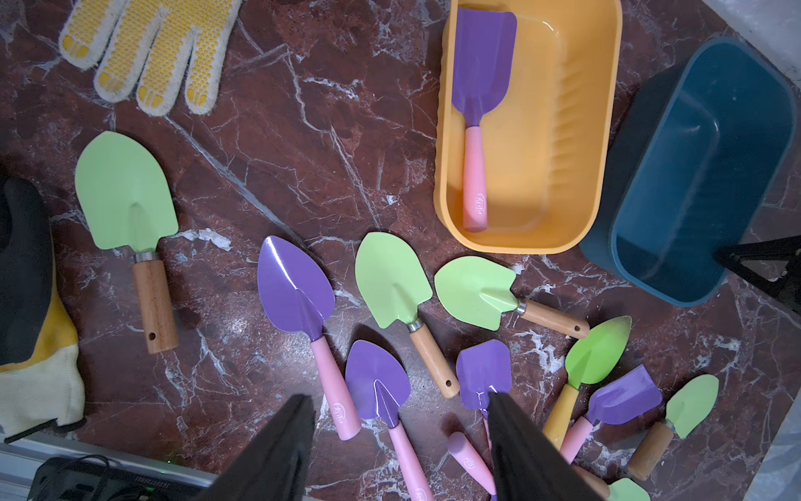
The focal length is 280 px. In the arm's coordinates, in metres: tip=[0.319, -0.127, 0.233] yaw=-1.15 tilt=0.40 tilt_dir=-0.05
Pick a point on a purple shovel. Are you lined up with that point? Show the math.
Purple shovel: at (296, 293)
Going straight down, the gripper lands at: (361, 274)
Offset right in the picture: about -0.069 m
Offset up in the picture: about -0.016 m
Picture right, in the arm's axes = (cos(yaw), sin(yaw)) = (cos(-1.15), sin(-1.15)) = (0.408, -0.913)
Picture up, in the arm's axes = (-sin(yaw), cos(yaw)) = (0.913, 0.408)
Move = offset right * picture right + offset up * picture up = -0.069 * (0.408, -0.913) + (-0.016) * (0.913, 0.408) = (-0.043, 0.056) m
New position = tip + move = (0.319, -0.127) + (-0.043, 0.056) = (0.276, -0.071) m
Distance to move = sqrt((-0.043)^2 + 0.056^2) = 0.071 m
Lined up (within 0.02 m)? 0.071 >= 0.02, so no
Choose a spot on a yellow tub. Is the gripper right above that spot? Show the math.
Yellow tub: at (546, 131)
Going straight down, the gripper lands at: (361, 274)
Offset right in the picture: about 0.214 m
Offset up in the picture: about 0.150 m
Picture right, in the arm's axes = (cos(yaw), sin(yaw)) = (cos(-1.15), sin(-1.15)) = (0.408, -0.913)
Picture up, in the arm's axes = (-sin(yaw), cos(yaw)) = (0.913, 0.408)
Move = offset right * picture right + offset up * picture up = 0.214 * (0.408, -0.913) + 0.150 * (0.913, 0.408) = (0.224, -0.134) m
New position = tip + move = (0.319, -0.127) + (0.224, -0.134) = (0.543, -0.261) m
Distance to move = sqrt(0.224^2 + (-0.134)^2) = 0.261 m
Lined up (within 0.02 m)? 0.261 >= 0.02, so no
